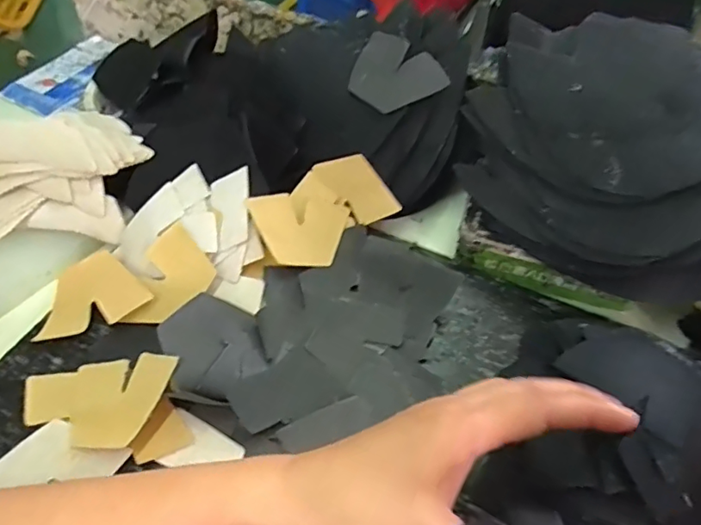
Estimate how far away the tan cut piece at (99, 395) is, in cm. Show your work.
Endpoints: (24, 398), (175, 368)
Real size ≈ 9.7 cm
Apparent size = √((175 − 24)² + (398 − 368)²) = 154 px
Focal length ≈ 540 px
Depth = focal length × real size ÷ apparent size = 540 × 9.7 ÷ 154 = 34.0 cm
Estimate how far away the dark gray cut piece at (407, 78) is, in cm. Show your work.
Endpoints: (370, 36), (448, 86)
Real size ≈ 7.4 cm
Apparent size = √((448 − 370)² + (86 − 36)²) = 93 px
Depth = focal length × real size ÷ apparent size = 540 × 7.4 ÷ 93 = 43.0 cm
